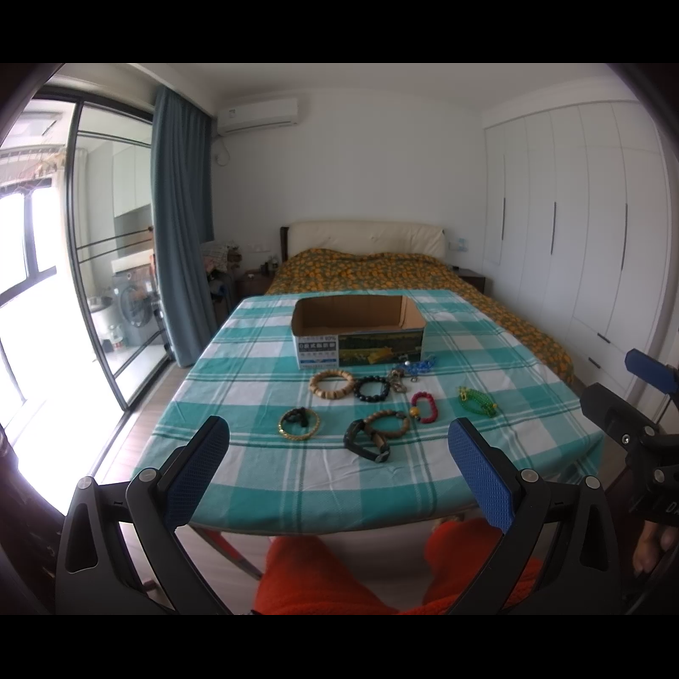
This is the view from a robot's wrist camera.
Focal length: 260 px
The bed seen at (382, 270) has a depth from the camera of two hundred thirty centimetres.
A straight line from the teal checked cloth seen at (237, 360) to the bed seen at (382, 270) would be one hundred ninety-six centimetres long.
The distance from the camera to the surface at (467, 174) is two hundred twenty-four centimetres.
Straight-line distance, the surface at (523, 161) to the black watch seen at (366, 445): two hundred eighty-six centimetres.
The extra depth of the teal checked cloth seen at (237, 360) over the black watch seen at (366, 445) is twenty-two centimetres.
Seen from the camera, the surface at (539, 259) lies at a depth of one hundred seventy-eight centimetres.
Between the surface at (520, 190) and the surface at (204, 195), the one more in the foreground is the surface at (520, 190).
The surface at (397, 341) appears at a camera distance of fifty-three centimetres.
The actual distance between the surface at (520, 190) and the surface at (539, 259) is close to seventy-four centimetres.
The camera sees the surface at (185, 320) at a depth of one hundred seventy-seven centimetres.
